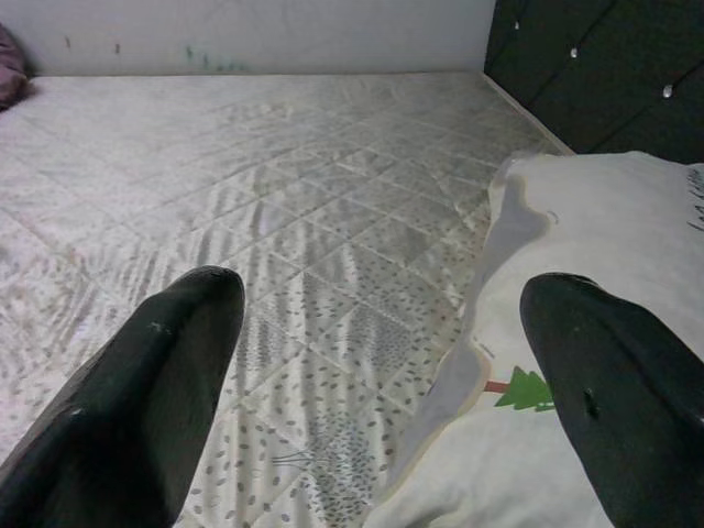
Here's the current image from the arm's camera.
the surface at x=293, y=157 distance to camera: 0.856 metres
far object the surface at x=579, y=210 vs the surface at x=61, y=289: The surface at x=61, y=289
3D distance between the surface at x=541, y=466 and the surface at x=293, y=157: 0.703 metres
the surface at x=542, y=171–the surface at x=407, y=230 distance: 0.208 metres
